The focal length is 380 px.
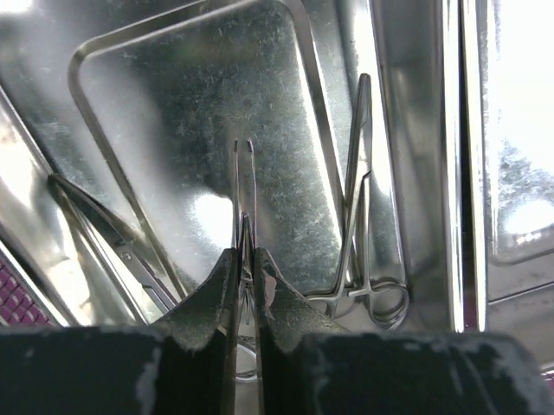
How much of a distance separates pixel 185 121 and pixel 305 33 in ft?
0.195

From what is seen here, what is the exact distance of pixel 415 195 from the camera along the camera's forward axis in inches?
7.20

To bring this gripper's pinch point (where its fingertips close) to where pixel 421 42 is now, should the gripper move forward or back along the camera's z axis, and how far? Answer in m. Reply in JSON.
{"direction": "back", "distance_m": 0.022}

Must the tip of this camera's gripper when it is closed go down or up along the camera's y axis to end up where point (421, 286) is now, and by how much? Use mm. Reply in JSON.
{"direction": "down", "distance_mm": 24}

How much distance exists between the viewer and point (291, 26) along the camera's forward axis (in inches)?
5.71

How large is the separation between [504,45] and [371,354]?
172mm

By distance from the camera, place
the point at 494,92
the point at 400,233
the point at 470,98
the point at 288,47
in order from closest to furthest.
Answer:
1. the point at 470,98
2. the point at 288,47
3. the point at 494,92
4. the point at 400,233

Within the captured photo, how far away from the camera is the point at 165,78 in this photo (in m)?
0.146

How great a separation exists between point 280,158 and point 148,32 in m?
0.074

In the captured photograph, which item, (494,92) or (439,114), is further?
(494,92)

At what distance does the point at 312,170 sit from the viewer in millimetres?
175

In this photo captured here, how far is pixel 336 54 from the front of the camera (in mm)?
153

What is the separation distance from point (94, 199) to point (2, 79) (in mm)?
58

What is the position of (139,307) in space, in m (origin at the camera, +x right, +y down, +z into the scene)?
(-0.072, 0.053, 0.192)

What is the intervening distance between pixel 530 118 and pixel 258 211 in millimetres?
131

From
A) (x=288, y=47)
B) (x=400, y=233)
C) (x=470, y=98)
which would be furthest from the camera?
(x=400, y=233)

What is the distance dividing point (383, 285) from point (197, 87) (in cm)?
14.5

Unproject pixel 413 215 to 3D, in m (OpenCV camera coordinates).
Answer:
(0.067, 0.004, 0.190)

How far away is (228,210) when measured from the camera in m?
0.177

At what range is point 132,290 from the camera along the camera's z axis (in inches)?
7.36

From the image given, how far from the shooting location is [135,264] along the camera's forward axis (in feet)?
0.587

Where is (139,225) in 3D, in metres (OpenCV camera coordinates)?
(-0.065, 0.008, 0.174)

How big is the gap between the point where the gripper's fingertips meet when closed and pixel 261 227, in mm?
37

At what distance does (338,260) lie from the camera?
7.92 inches

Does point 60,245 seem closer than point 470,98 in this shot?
No

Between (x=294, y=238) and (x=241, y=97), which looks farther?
(x=294, y=238)

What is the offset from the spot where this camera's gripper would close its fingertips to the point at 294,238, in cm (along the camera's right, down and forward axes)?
(2.1, -0.4, 4.1)
